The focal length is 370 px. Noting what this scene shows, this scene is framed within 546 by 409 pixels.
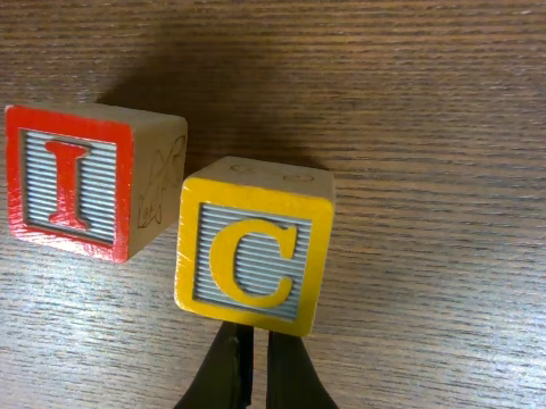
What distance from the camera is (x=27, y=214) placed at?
7.8cm

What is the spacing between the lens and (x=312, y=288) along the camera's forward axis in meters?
0.074

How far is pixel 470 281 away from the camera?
9.9cm

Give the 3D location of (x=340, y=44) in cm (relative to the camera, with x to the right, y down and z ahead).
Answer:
(1.6, -3.8, 8.9)

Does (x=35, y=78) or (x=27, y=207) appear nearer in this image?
(x=27, y=207)

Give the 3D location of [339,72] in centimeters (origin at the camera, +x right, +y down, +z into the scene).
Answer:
(1.6, -3.2, 9.0)

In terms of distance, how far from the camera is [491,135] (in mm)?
89

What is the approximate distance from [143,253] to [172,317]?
0.023 m

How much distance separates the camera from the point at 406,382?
109 mm

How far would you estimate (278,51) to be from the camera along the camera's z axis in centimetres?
9.1

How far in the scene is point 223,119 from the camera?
3.82 inches

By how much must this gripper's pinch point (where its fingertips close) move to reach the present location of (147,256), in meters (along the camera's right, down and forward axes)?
(-0.031, -0.018, 0.017)

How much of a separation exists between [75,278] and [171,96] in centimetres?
6.9

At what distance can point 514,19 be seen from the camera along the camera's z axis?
8.2cm

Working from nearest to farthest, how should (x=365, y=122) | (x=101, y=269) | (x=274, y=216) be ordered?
1. (x=274, y=216)
2. (x=365, y=122)
3. (x=101, y=269)

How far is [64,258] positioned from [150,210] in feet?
0.179

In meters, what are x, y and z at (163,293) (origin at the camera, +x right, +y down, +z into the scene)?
(-0.035, 0.028, 0.114)

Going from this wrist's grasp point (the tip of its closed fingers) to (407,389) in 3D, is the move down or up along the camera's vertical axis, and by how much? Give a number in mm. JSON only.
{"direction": "down", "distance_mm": 20}

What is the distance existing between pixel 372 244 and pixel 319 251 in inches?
1.28

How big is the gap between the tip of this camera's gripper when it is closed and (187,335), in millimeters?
31

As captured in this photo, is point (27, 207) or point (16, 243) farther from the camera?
point (16, 243)

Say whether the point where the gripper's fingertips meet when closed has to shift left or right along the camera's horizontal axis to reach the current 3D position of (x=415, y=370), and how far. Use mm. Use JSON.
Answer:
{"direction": "right", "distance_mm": 48}

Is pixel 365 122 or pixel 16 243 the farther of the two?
pixel 16 243

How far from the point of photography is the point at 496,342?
0.334 ft

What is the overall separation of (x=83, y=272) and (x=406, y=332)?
10.1 cm

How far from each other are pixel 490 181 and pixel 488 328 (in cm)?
4.0

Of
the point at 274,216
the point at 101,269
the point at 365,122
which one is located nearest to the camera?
the point at 274,216
